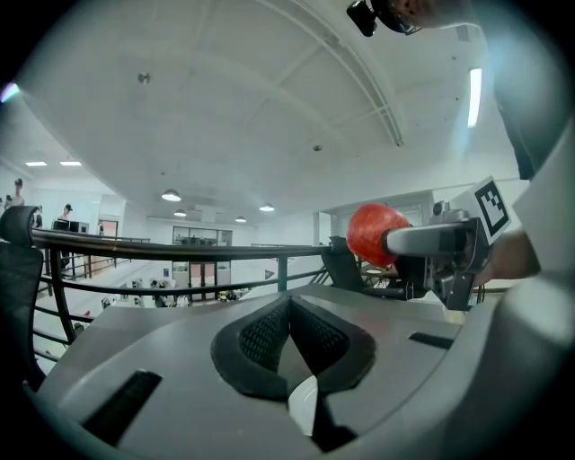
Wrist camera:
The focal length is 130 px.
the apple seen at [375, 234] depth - 0.13 meters.
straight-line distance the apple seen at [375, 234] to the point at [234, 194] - 6.17 meters.
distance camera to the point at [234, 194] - 5.57 meters.
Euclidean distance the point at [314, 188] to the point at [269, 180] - 1.77 meters.
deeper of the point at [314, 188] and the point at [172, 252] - The point at [314, 188].
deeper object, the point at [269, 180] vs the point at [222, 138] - The point at [269, 180].
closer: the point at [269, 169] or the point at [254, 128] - The point at [254, 128].
